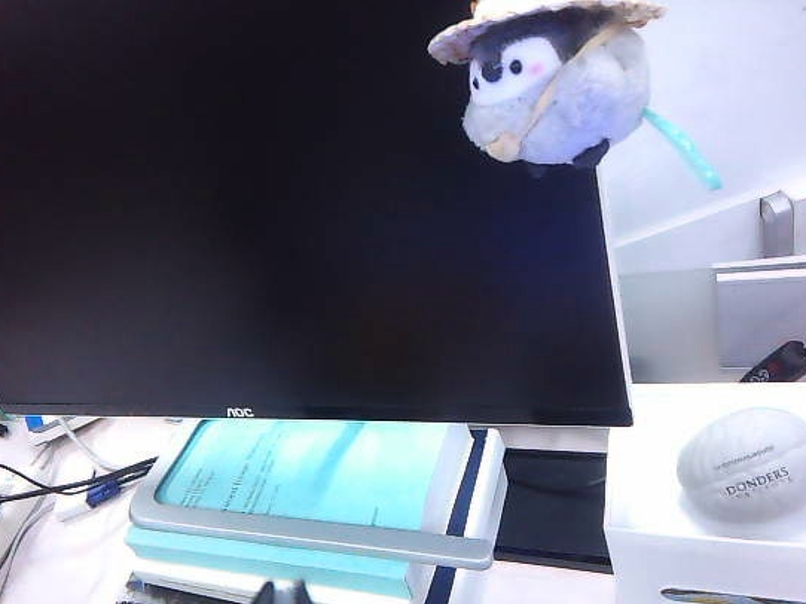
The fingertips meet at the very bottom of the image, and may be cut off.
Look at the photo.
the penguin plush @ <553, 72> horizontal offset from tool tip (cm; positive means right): +7
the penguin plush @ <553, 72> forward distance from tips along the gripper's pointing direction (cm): 16
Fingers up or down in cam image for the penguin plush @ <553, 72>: up
